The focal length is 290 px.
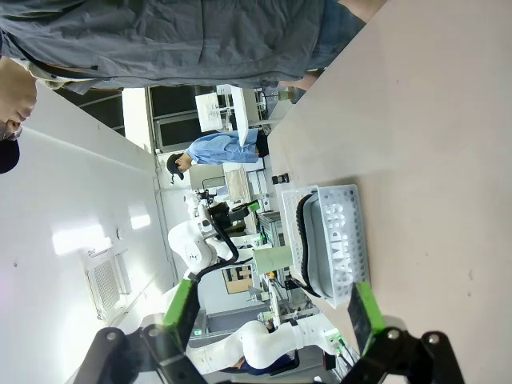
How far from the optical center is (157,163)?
4987mm

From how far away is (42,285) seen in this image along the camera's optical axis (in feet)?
5.322

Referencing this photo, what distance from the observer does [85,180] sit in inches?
100.87

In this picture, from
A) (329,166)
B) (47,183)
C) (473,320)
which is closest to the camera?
(473,320)

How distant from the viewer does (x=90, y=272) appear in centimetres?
230.9

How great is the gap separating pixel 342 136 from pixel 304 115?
215 mm

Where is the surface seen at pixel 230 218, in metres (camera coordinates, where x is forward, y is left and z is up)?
(0.971, 0.089, -0.071)

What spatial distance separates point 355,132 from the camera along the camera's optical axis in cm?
43.0

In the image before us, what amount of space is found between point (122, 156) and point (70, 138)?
1.289 metres

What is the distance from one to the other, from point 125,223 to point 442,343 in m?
3.751

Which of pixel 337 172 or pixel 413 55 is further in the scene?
pixel 337 172

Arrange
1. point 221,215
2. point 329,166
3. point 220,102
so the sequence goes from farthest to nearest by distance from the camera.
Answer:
1. point 220,102
2. point 221,215
3. point 329,166

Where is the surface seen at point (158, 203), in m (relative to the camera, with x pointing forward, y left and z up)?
(4.920, 1.727, -0.092)

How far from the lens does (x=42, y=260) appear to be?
1.693 meters

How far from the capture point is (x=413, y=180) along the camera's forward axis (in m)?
0.306

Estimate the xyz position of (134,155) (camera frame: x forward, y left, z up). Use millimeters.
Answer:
(4042, 1835, 628)

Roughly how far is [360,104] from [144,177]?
14.694 ft

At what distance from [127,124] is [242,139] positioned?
3242 millimetres

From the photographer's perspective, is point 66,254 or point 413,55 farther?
point 66,254

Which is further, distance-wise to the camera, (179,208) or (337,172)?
(179,208)

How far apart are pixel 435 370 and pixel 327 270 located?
1.400ft

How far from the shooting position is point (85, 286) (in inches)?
87.13

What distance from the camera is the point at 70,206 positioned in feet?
7.290
